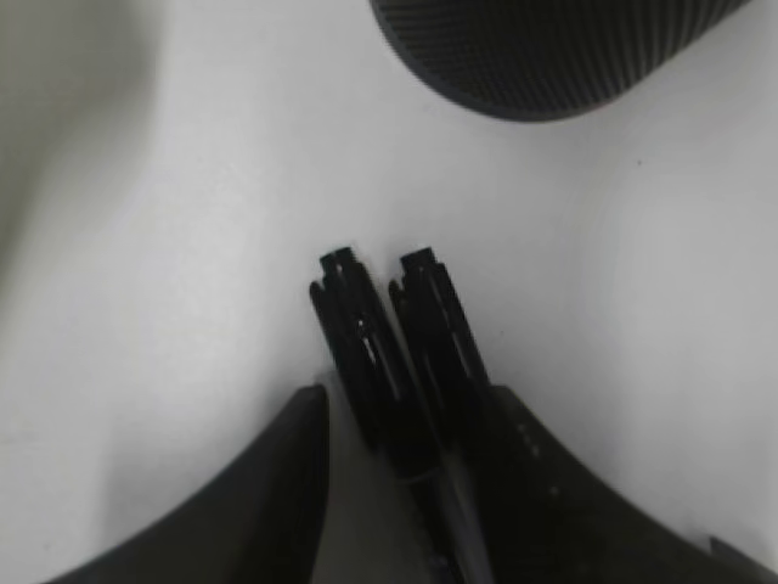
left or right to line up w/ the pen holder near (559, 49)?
right
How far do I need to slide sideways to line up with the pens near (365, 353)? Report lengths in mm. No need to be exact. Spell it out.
eight millimetres left
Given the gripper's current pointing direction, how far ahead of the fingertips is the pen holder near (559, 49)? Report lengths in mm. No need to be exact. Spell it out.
ten millimetres
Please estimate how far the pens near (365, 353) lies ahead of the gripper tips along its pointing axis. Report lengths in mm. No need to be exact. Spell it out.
eight millimetres
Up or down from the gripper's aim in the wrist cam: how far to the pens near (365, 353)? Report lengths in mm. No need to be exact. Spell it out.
seventeen millimetres up
